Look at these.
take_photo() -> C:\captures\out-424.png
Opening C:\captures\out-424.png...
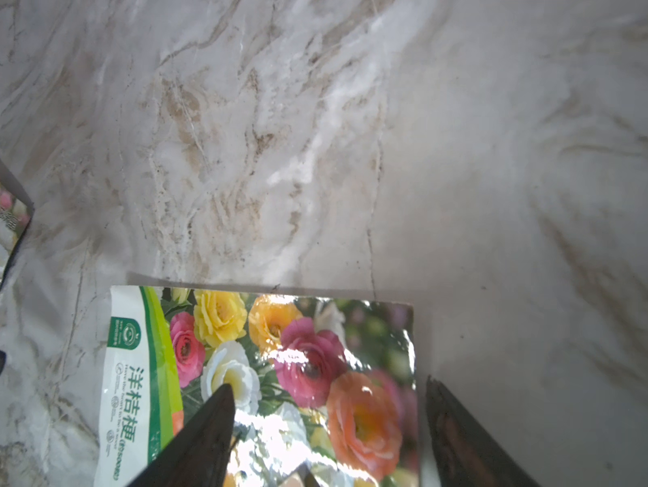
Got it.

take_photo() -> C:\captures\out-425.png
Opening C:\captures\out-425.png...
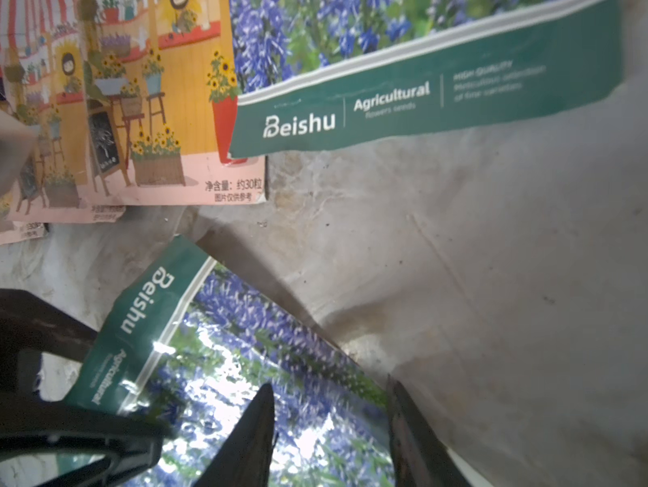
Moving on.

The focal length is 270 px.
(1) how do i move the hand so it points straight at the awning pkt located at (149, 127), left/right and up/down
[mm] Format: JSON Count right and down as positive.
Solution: {"right_mm": -86, "down_mm": -76}
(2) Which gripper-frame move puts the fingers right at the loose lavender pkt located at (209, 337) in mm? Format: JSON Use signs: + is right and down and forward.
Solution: {"right_mm": -49, "down_mm": -9, "forward_mm": 17}
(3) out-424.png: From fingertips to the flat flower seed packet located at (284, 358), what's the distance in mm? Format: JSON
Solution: {"result_mm": 33}
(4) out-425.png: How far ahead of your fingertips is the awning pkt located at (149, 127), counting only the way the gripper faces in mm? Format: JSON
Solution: {"result_mm": 74}
